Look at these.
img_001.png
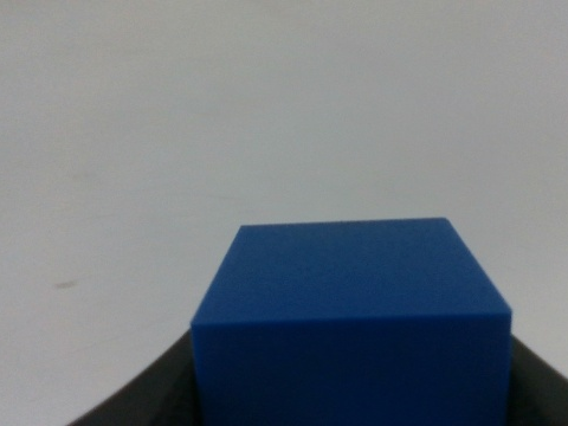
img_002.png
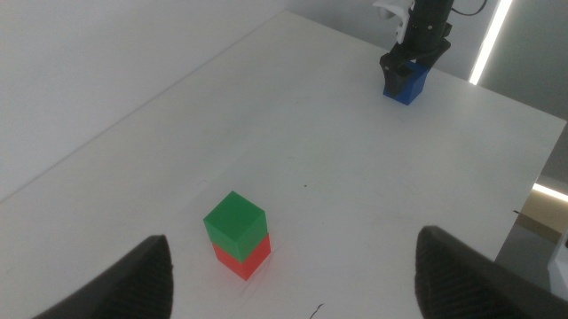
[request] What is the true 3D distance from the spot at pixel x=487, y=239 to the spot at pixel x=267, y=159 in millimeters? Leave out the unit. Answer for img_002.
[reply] 341
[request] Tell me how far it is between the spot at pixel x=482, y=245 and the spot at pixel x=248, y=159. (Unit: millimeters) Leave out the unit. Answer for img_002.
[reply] 367
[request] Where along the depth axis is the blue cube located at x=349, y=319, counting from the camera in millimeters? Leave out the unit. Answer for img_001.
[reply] 90
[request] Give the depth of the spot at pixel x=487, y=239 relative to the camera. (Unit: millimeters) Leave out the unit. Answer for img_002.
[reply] 528
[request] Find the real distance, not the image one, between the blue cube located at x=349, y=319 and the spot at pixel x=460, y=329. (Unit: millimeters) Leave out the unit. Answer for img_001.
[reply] 20
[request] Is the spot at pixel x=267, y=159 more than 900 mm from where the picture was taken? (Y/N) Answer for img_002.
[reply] N
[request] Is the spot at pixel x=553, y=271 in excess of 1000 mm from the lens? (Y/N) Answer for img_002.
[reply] N
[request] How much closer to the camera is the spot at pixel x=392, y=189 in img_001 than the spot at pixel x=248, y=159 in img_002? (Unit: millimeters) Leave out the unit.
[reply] 385
